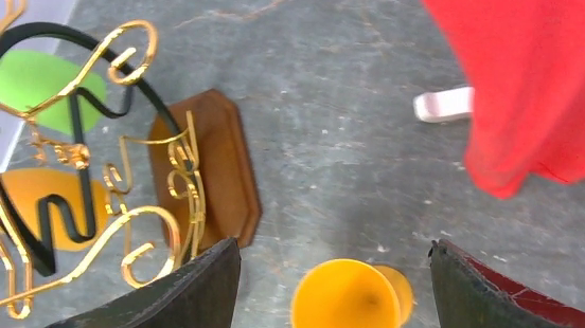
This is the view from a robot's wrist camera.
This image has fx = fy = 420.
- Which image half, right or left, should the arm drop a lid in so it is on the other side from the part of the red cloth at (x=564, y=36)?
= left
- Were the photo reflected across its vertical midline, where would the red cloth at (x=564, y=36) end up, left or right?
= left
